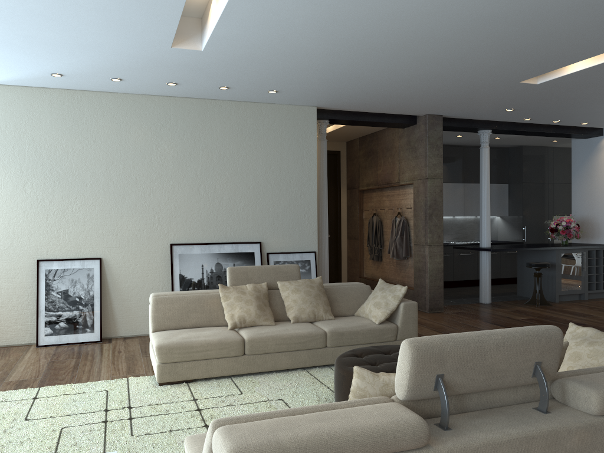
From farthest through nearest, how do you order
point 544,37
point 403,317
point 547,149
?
1. point 547,149
2. point 403,317
3. point 544,37

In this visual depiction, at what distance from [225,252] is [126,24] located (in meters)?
3.30

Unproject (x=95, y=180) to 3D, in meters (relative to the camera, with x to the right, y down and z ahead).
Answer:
(-2.49, -0.55, 6.31)

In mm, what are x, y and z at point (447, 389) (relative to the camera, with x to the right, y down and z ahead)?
(600, 670, 2149)

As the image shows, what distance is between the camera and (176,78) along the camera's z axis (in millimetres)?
5757

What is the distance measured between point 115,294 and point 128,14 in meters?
3.57

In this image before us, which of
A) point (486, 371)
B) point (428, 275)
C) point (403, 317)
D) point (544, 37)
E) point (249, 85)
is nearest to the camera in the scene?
point (486, 371)

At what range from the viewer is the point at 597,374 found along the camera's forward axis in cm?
243

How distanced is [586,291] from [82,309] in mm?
7999

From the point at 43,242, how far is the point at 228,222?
2.20m

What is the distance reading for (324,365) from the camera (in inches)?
198

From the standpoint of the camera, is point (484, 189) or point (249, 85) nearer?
point (249, 85)

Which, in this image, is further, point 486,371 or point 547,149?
point 547,149

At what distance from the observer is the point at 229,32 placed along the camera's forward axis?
4.36 m

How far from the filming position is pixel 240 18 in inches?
160

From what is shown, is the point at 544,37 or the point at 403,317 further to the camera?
the point at 403,317

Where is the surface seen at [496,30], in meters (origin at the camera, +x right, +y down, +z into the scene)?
(1.63, -1.64, 4.39)

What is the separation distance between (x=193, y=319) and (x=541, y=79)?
475cm

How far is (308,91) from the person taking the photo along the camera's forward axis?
6.39 m

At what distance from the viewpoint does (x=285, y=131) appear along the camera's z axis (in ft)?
23.3

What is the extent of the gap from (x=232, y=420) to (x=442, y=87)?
5.29m

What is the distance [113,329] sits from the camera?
6389mm

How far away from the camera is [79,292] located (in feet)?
20.3
